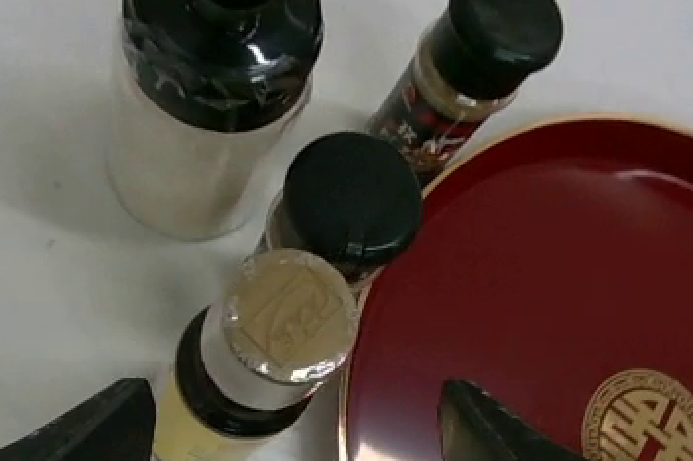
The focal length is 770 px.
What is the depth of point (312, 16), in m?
0.22
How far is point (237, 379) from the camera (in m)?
0.15
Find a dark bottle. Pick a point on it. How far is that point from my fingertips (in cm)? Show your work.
Where the fingertips would meet: at (293, 398), depth ≈ 14.9 cm
Dark bottle: at (221, 30), depth ≈ 20.6 cm
Forward = object depth − fingertip depth = 20.6 − 14.9 = 5.7 cm
Right of the fingertips ≈ -2.1 cm
Down from the fingertips ≈ -9.2 cm
Total distance = √(forward² + right² + down²) = √(5.7² + (-2.1)² + (-9.2)²) = 11.0 cm
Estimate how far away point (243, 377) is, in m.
0.15
